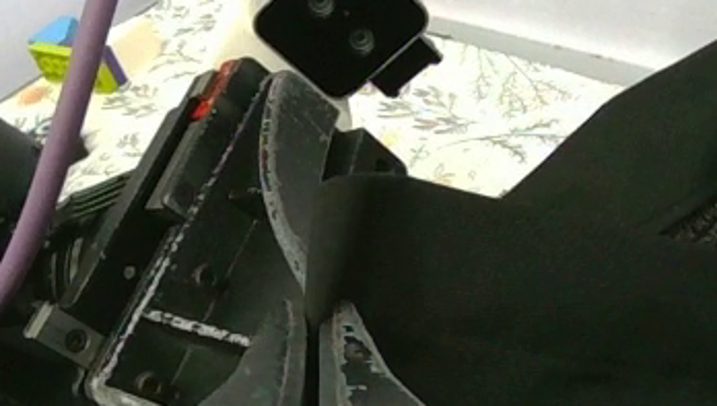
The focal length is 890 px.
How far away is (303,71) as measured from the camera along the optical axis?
27.7cm

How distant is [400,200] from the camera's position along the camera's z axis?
0.15 meters

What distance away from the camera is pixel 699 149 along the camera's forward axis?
235mm

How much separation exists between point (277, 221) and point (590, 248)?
0.255 ft

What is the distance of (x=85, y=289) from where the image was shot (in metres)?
0.22

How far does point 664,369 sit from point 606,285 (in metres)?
0.03

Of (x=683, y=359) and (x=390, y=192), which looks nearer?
(x=390, y=192)

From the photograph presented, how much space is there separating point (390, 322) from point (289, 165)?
0.08 m

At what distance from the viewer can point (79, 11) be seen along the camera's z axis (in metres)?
0.83

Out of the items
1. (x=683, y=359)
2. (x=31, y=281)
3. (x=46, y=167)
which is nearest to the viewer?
(x=683, y=359)

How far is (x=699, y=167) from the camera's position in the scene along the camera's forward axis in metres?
0.23

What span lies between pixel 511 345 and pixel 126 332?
0.313ft

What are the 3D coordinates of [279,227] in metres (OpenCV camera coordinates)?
(-0.020, 0.006, 0.218)

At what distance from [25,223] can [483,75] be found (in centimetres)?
33.5

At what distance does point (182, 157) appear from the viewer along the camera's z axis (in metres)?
0.24

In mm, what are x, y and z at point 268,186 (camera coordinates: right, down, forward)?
(-23, -4, 222)

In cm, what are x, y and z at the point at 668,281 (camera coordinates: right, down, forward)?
(6.3, 1.6, 18.5)

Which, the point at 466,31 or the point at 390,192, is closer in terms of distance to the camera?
the point at 390,192

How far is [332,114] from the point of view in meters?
0.25

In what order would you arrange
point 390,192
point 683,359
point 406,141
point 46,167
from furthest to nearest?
point 406,141
point 46,167
point 683,359
point 390,192

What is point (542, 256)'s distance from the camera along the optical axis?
170 mm

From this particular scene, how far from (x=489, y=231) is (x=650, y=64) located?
0.37 m

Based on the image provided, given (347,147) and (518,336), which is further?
(347,147)
